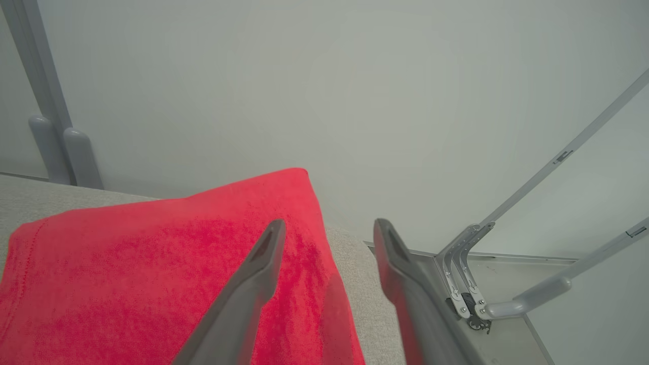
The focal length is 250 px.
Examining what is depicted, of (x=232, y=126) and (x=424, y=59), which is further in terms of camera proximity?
(x=232, y=126)

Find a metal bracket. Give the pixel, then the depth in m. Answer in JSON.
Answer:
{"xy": [469, 284], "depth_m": 0.796}

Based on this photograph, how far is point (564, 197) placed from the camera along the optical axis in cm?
63.1

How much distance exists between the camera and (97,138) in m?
0.467

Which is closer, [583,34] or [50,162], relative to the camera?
[583,34]

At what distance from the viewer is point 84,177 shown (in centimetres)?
50.8

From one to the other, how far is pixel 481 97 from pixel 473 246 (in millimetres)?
497

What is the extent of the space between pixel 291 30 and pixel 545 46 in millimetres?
409

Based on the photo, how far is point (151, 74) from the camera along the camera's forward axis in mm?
398

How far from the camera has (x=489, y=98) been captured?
0.450m

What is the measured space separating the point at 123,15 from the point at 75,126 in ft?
0.806

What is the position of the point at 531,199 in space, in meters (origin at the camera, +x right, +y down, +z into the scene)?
(0.537, -0.008, 0.632)

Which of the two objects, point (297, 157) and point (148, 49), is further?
point (297, 157)

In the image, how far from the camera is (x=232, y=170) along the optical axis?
0.540m

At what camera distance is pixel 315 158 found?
20.86 inches

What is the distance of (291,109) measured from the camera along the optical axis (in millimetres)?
453

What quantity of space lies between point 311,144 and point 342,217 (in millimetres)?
235

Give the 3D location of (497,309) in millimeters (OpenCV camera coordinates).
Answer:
(535, 328, 755)
